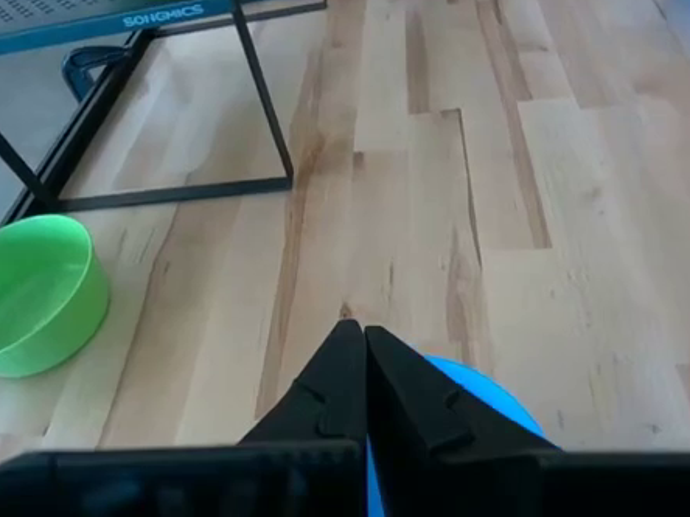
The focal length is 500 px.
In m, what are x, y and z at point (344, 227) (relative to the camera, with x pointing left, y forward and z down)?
(0.001, 0.359, -0.022)

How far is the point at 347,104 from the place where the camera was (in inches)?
17.78

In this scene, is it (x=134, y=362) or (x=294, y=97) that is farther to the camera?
(x=294, y=97)

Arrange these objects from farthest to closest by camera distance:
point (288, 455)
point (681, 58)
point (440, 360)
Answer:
point (681, 58)
point (440, 360)
point (288, 455)

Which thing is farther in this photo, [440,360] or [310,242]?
[310,242]

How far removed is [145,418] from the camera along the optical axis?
0.291m

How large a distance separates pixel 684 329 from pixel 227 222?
29.9 centimetres

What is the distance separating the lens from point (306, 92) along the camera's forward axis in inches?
18.75

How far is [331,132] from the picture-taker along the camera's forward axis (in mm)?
430

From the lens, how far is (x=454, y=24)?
1.654 ft

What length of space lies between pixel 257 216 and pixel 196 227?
0.049 meters

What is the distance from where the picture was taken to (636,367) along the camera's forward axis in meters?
0.262

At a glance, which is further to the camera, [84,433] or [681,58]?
[681,58]

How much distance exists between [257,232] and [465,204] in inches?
5.92

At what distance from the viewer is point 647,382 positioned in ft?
0.840

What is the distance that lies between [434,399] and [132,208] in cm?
39.7

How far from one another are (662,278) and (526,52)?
255 mm

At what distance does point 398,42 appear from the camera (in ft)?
1.648

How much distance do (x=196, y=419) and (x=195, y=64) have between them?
41.9 centimetres

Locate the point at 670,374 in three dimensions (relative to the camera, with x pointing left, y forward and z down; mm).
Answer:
(-162, 257, 58)

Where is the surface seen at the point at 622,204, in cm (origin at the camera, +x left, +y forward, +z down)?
(-17.7, 32.8, -3.5)

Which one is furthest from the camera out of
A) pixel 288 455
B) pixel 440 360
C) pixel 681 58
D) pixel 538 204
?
pixel 681 58

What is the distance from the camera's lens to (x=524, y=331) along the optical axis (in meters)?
0.285
